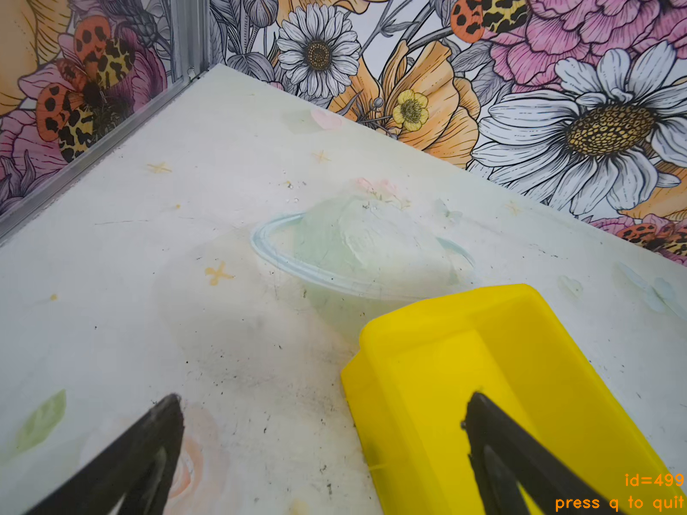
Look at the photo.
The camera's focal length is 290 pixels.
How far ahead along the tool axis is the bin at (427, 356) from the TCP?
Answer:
Approx. 13.8 cm
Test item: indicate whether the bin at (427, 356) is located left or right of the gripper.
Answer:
Right
